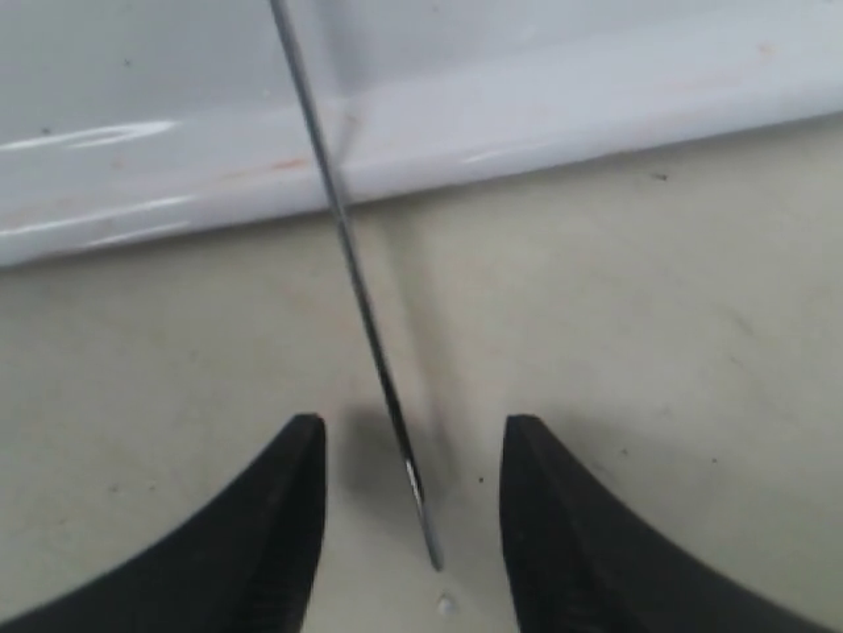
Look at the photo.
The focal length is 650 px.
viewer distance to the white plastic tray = 113 millimetres
